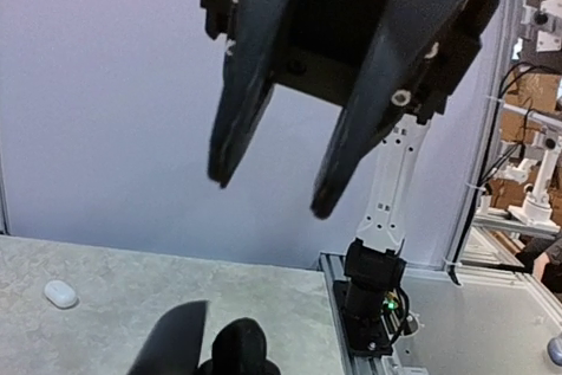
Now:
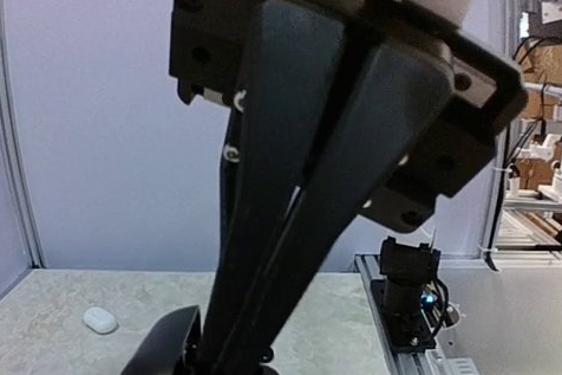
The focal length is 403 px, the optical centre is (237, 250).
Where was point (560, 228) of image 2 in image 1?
[522, 247]
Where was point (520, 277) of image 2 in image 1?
[481, 293]
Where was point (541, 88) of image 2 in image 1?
[525, 113]
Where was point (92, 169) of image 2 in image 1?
[67, 140]
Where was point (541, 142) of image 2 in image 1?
[517, 164]
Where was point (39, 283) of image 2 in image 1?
[2, 250]
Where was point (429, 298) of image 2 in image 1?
[390, 305]
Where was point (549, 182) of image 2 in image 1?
[520, 204]
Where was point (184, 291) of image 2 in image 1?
[147, 272]
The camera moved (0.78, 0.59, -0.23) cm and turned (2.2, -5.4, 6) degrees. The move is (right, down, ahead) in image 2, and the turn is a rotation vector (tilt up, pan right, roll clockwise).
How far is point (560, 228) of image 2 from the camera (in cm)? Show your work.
Match in image 1: (522, 247)
Lens distortion: too large to triangulate
Estimated depth ≈ 89.9 cm
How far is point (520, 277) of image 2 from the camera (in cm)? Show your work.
Match in image 1: (481, 293)
Lens distortion: too large to triangulate
Estimated depth ≈ 67.8 cm
